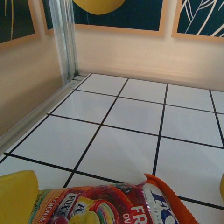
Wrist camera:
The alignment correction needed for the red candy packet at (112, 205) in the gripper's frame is 13 mm to the left and 68 mm down.
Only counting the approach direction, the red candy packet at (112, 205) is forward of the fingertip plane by 37 mm.
